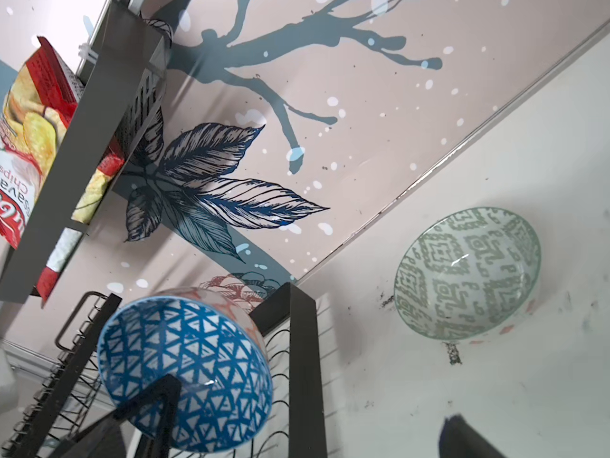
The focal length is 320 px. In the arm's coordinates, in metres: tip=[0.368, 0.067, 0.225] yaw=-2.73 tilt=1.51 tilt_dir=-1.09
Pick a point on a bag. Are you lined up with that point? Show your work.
Bag: at (34, 158)
Spot straight below the gripper: below the image
Error right in the image: about -0.222 m
Error up in the image: about 0.329 m
Image right, in the arm's axes = (cos(yaw), sin(yaw)) = (cos(-2.73), sin(-2.73)) = (-0.916, -0.400)
Image up, in the arm's axes = (-sin(yaw), cos(yaw)) = (0.400, -0.916)
Move = error right * image right + error up * image up = -0.222 * (-0.916, -0.400) + 0.329 * (0.400, -0.916) = (0.335, -0.213) m
Target = tip + move = (0.368, 0.067) + (0.335, -0.213) = (0.703, -0.146) m
Distance to move = sqrt(0.335^2 + (-0.213)^2) = 0.397 m
Lined up (within 0.02 m)? 0.397 >= 0.02, so no
